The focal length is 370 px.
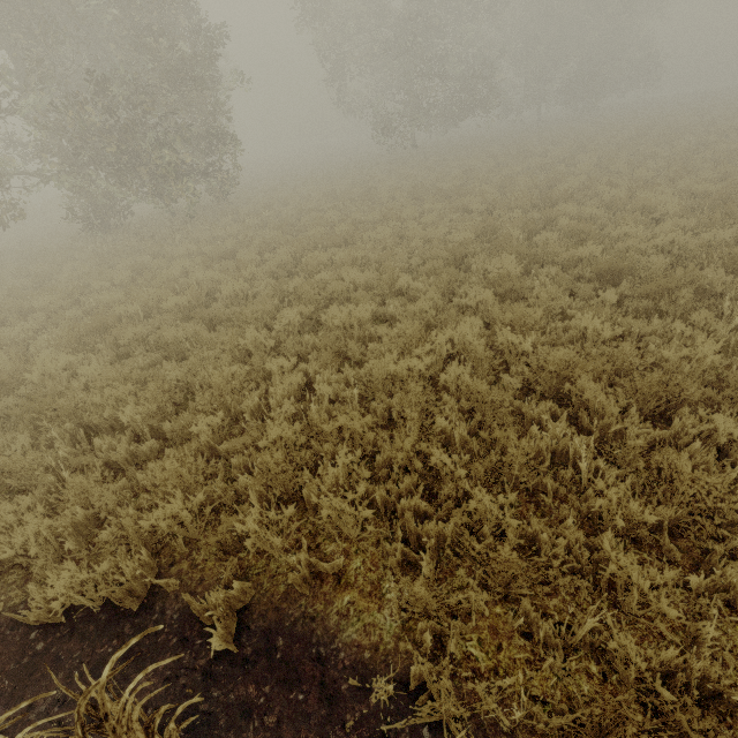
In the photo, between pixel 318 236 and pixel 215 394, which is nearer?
pixel 215 394

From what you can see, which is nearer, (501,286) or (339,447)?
(339,447)

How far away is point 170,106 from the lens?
16969 mm

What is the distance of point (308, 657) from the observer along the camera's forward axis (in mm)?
2906

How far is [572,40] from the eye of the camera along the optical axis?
3350 centimetres

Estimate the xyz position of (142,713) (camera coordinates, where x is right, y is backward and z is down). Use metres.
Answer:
(-1.51, -2.46, 2.29)

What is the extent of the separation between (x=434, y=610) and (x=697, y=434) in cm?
326

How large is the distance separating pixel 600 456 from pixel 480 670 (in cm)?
253

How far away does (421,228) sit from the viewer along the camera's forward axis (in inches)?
458

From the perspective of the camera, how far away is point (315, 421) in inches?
168

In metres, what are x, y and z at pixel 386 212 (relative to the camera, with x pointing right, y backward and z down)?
(0.62, -12.88, -5.45)

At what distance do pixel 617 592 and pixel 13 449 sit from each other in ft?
23.9

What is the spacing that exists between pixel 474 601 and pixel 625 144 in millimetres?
24192

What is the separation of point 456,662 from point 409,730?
1.70 ft

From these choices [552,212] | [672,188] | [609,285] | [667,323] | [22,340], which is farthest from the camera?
[672,188]

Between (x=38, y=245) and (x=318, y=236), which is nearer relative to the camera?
(x=318, y=236)

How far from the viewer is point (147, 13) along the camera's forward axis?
45.7 ft

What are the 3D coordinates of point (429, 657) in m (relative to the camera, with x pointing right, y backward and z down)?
(0.46, -2.79, 2.18)

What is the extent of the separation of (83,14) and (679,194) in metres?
21.2

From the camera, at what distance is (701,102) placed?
1246 inches

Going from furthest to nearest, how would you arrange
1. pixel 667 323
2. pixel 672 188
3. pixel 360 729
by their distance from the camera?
pixel 672 188 > pixel 667 323 > pixel 360 729
